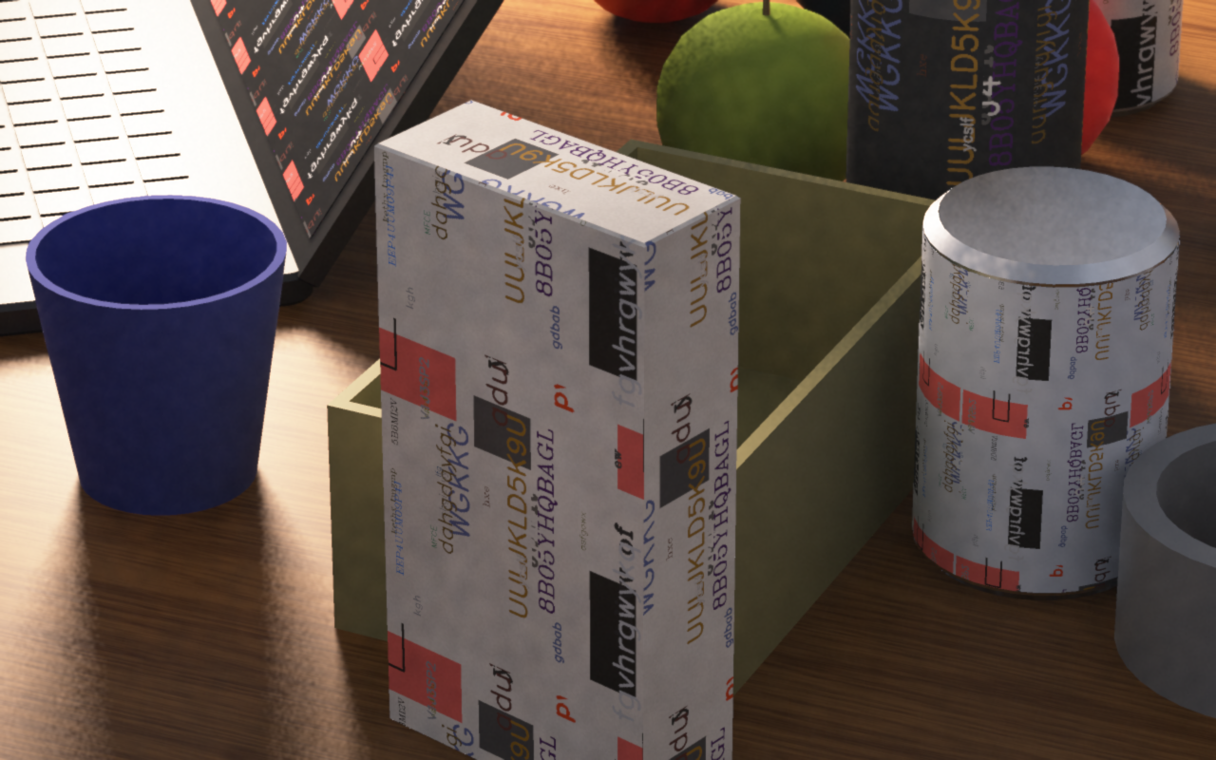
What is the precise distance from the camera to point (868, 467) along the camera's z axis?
1324mm

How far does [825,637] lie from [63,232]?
269mm

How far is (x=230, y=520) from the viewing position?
4.424 ft

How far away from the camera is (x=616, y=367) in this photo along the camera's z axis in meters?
1.13

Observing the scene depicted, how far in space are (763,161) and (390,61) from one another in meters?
0.13

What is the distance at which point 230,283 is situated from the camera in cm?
137.4

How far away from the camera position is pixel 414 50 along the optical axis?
4.807 ft

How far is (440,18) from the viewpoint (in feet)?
4.78

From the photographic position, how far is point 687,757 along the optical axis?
1198mm

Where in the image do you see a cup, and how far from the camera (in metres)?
(161,366), 1.318 metres

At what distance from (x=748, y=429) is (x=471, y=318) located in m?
0.24

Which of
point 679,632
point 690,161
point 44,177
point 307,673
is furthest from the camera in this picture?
point 44,177

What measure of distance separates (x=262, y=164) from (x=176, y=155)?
3.4 centimetres

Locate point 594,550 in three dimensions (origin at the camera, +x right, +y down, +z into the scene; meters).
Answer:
(-0.004, 0.045, 1.165)

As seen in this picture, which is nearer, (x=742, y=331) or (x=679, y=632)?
(x=679, y=632)

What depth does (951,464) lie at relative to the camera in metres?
1.29

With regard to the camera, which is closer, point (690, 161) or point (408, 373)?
point (408, 373)

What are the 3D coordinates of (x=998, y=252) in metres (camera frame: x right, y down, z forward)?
(0.111, -0.036, 1.262)
